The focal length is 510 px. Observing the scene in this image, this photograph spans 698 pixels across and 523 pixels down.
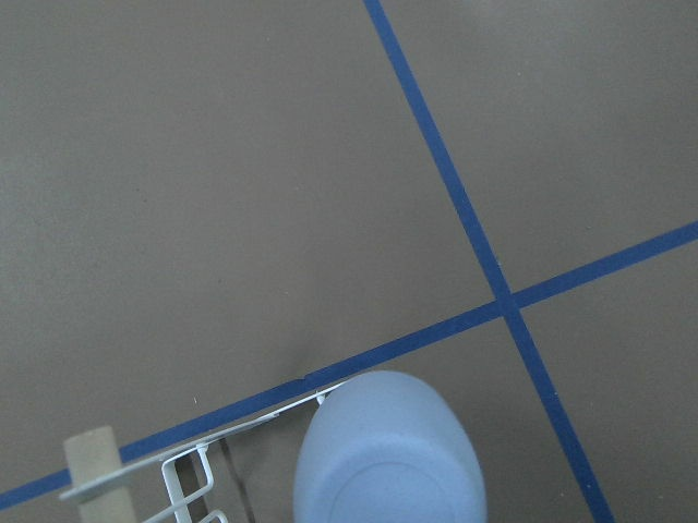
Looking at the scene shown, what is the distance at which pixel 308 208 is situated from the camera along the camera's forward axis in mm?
337

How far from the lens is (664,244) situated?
30.1 centimetres

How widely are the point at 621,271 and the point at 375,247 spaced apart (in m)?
0.148

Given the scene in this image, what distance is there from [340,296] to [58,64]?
0.285 metres

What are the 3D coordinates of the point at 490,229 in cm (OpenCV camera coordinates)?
(8.8, -2.1, 31.7)

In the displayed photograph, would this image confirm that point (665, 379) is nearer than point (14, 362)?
Yes

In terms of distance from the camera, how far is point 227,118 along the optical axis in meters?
0.357

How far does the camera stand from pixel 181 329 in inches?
13.15

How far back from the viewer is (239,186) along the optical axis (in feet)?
1.136

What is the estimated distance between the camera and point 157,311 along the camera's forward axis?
0.339 meters

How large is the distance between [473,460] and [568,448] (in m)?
0.143

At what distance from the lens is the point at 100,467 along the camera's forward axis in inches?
5.73

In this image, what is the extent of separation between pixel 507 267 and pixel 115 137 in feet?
0.947

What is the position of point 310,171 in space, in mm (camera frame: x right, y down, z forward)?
(-26, -62, 341)

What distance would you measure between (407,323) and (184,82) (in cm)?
23.5

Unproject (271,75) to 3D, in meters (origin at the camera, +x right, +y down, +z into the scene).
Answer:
(-0.055, -0.133, 0.358)

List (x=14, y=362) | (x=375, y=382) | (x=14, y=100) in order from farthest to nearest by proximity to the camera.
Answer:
(x=14, y=100)
(x=14, y=362)
(x=375, y=382)

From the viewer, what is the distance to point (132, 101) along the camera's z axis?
0.371 meters

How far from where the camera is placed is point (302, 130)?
0.347m

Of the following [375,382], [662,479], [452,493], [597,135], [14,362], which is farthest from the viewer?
[14,362]

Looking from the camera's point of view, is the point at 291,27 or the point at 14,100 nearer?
the point at 291,27

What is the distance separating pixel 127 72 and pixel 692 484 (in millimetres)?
452

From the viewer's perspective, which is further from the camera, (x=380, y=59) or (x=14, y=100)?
(x=14, y=100)
